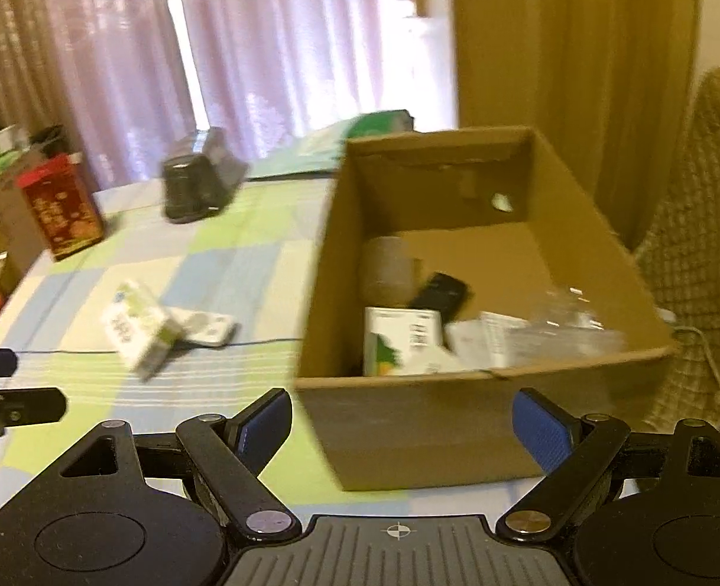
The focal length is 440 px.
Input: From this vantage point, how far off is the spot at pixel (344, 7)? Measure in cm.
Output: Roughly 125.7 cm from the viewpoint.
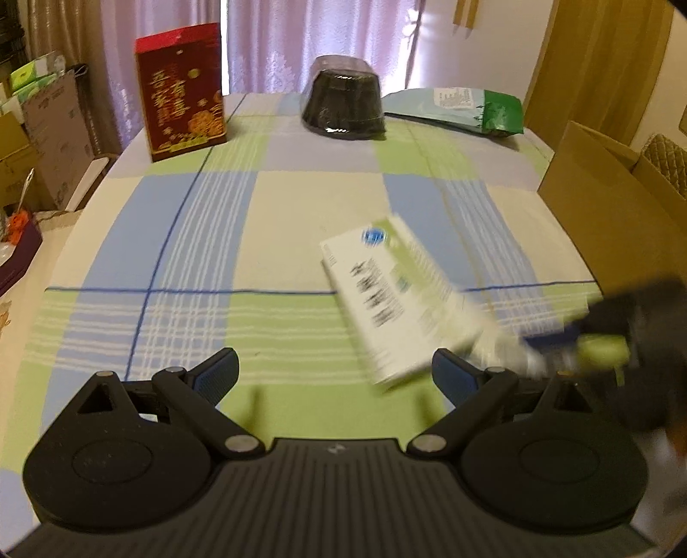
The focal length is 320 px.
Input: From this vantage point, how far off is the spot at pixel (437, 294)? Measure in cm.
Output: Roughly 21.4 cm from the viewpoint.
